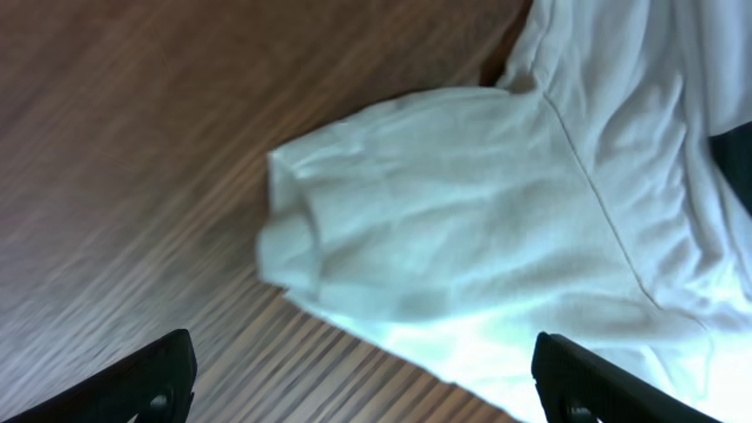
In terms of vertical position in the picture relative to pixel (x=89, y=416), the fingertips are further up.
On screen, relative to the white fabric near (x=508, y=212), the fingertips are lower.
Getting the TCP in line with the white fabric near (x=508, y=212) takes 0.047 metres to the right and 0.016 metres up.
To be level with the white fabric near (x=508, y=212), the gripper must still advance 0.048 metres.
